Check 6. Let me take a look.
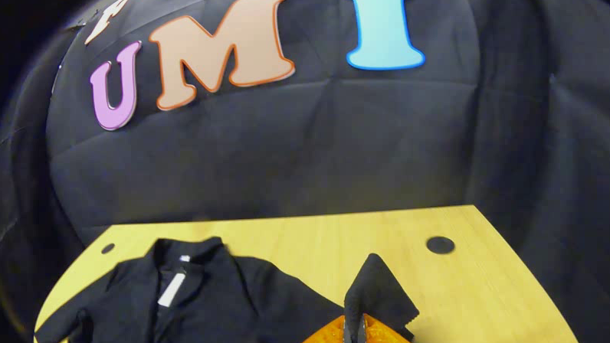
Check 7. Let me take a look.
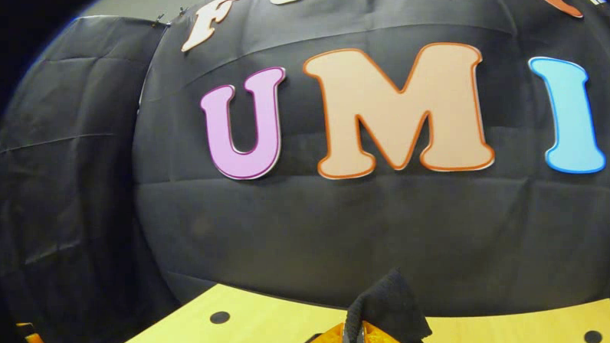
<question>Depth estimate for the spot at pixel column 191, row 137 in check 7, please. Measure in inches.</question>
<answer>28.0</answer>
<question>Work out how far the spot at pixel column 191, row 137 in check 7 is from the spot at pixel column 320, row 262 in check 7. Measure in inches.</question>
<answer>21.8</answer>
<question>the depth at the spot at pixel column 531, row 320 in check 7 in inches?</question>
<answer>10.4</answer>
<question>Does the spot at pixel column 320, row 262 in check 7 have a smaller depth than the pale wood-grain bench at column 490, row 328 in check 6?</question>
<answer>no</answer>
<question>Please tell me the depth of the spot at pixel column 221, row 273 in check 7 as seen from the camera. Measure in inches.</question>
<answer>26.8</answer>
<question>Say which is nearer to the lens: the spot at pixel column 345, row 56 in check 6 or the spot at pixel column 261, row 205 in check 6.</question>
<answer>spot at pixel column 345, row 56 in check 6</answer>
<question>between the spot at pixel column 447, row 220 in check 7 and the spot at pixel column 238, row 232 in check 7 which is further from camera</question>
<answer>spot at pixel column 238, row 232 in check 7</answer>
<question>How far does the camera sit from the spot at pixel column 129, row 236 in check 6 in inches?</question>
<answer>22.8</answer>
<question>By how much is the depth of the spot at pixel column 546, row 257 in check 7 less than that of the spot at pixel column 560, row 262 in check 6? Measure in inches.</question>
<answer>4.7</answer>
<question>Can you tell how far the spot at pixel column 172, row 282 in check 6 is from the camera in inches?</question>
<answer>13.4</answer>
